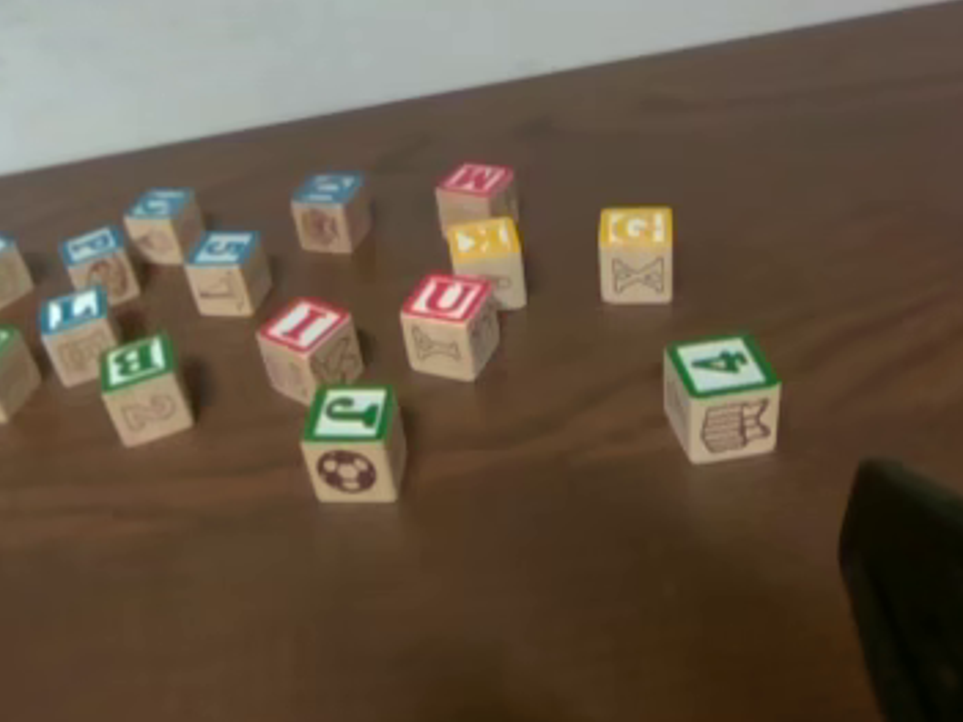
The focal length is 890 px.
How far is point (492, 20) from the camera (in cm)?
59.7
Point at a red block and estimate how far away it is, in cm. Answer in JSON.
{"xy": [311, 336], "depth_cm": 35.9}
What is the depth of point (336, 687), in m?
0.262
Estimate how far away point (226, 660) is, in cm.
27.7
